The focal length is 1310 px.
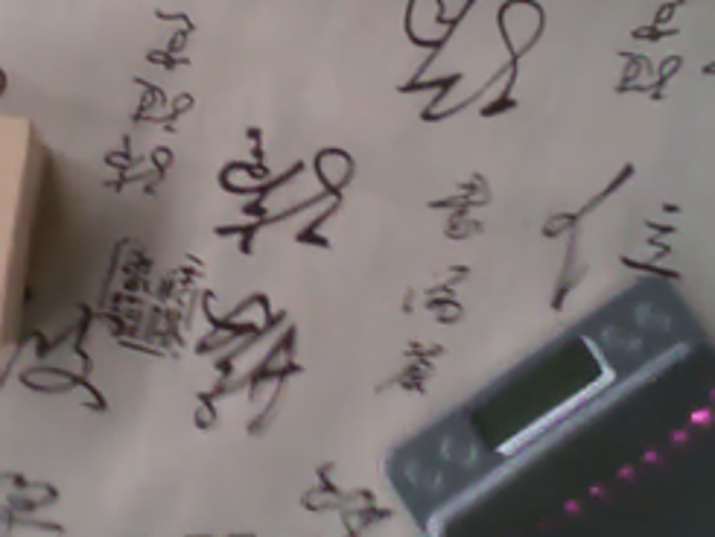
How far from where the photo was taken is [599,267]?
41.2cm

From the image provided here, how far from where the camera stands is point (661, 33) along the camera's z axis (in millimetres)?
414

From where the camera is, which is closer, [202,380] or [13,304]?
[13,304]

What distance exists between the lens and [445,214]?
0.405 m

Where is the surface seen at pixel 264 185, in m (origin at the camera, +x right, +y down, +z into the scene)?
(-0.028, -0.025, 0.396)

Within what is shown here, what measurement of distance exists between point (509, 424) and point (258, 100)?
12.2 cm

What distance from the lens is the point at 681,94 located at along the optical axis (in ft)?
1.370

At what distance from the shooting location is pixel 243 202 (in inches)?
15.58

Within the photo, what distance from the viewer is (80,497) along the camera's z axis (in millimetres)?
386

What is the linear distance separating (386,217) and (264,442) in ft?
0.253

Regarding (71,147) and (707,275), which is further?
(707,275)

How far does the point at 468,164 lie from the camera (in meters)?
0.407

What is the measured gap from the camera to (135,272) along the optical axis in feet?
1.281

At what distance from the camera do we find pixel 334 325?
0.399 meters

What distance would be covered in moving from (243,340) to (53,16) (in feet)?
0.373

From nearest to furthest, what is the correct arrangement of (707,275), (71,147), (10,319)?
(10,319) → (71,147) → (707,275)

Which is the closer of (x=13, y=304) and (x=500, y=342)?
(x=13, y=304)

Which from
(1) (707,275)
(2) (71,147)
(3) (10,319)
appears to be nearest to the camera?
(3) (10,319)

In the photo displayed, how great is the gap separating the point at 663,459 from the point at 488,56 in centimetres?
13.1

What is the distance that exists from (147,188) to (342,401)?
0.285 ft

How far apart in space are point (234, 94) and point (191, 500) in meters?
0.122

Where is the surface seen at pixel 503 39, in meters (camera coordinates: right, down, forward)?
(0.045, -0.071, 0.411)

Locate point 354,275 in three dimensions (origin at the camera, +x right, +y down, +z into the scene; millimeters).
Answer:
(-1, 2, 401)
